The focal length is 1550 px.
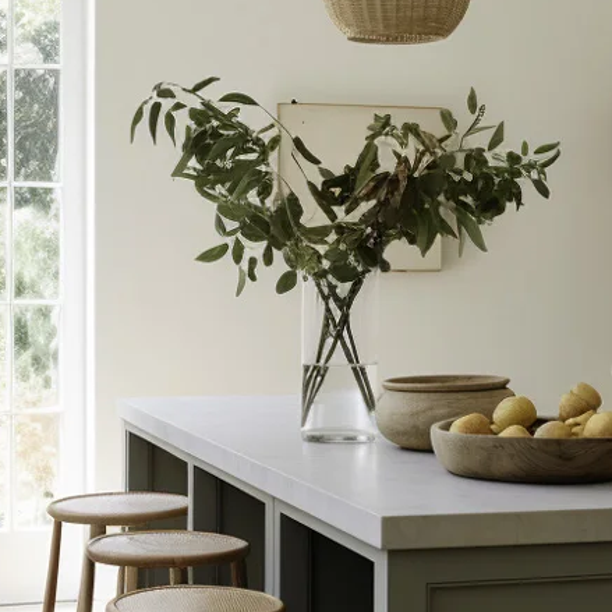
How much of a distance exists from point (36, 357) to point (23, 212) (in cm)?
54

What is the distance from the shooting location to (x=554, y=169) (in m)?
6.14

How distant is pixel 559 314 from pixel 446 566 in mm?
4026

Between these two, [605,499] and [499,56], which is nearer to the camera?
[605,499]

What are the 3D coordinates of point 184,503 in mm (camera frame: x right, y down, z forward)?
(-285, 468, 3691)

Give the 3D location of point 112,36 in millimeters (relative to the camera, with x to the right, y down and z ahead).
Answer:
(-704, -981, 5680)

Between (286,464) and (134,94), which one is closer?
(286,464)

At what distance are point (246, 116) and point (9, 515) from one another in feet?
5.59

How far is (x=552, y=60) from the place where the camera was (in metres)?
6.15

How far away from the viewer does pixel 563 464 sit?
2475mm

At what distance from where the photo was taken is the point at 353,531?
230 centimetres

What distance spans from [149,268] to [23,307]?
486 millimetres

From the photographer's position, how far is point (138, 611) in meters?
2.67

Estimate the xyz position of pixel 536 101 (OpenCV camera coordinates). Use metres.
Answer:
(0.92, -0.82, 6.13)

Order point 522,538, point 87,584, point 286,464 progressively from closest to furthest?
1. point 522,538
2. point 286,464
3. point 87,584

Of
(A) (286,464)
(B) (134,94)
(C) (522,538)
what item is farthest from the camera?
(B) (134,94)

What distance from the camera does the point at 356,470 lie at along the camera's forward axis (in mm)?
2726

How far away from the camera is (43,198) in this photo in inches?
228

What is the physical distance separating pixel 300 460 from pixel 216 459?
0.36 meters

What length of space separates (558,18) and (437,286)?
119 cm

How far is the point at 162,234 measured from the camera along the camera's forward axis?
18.9 feet

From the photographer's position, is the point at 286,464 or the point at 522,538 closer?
the point at 522,538

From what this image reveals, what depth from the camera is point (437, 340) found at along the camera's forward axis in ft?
19.8
